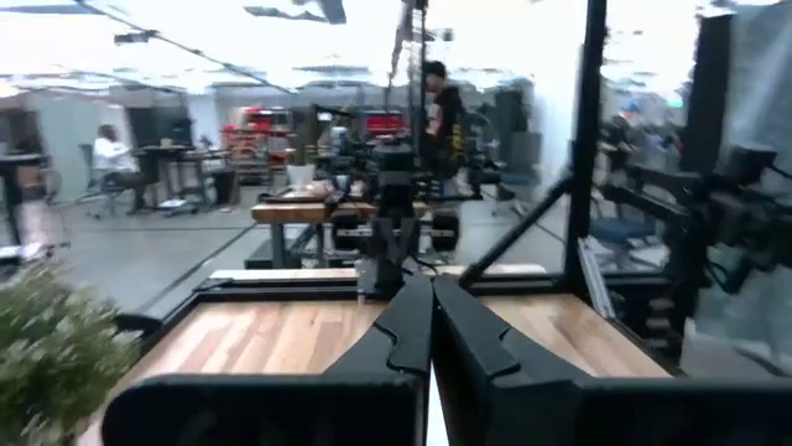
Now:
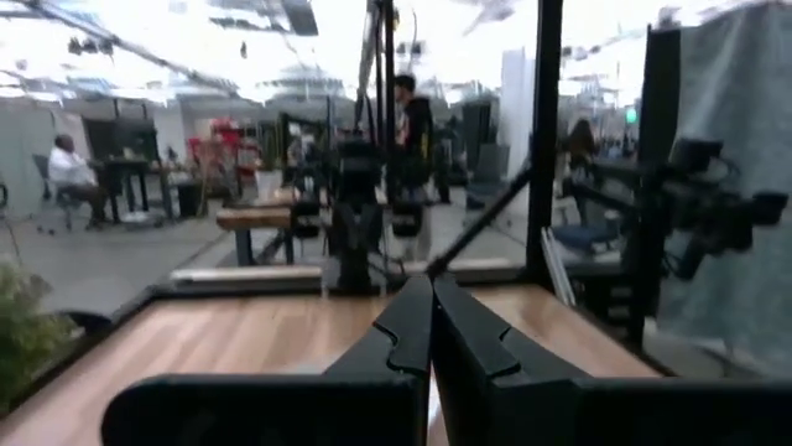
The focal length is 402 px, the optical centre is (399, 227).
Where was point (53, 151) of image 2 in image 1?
[98, 141]
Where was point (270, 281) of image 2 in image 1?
[308, 284]
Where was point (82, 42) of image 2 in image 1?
[123, 35]
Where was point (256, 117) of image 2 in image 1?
[287, 103]
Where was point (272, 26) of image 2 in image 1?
[303, 14]
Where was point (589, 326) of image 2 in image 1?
[628, 343]
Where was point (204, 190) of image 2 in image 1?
[237, 177]
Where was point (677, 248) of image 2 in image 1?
[722, 257]
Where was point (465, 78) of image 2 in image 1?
[497, 65]
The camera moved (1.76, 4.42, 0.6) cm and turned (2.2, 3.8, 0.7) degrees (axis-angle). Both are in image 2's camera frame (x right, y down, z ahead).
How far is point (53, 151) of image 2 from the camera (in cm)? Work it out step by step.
Same point in image 1: (98, 141)
Lens distortion: small
Corrected for the turn = (98, 141) rotated by (-2.2, -3.8, -0.7) degrees = (56, 157)
Shift in y = 157 - 151 = 6 px, too small to triangulate
Estimated depth ≈ 378.7 cm
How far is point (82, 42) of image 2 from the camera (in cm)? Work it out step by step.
Same point in image 1: (123, 35)
Lens distortion: small
Corrected for the turn = (123, 35) rotated by (-2.2, -3.8, -0.7) degrees = (85, 48)
Shift in y = 48 - 42 = 6 px, too small to triangulate
Estimated depth ≈ 388.3 cm
